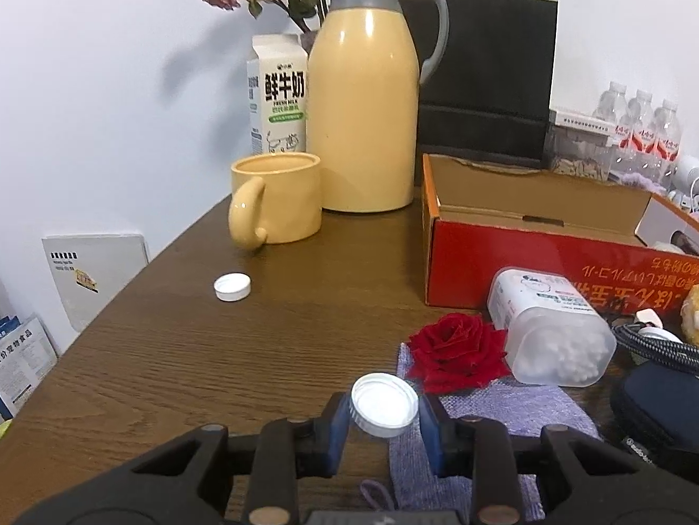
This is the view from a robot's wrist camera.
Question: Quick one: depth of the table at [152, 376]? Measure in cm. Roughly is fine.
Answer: 22 centimetres

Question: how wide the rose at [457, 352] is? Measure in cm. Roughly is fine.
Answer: 5 centimetres

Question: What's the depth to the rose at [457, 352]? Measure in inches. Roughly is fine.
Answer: 8 inches

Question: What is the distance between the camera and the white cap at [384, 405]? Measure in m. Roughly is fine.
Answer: 0.15 metres

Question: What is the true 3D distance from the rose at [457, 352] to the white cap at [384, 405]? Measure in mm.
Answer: 73 millimetres

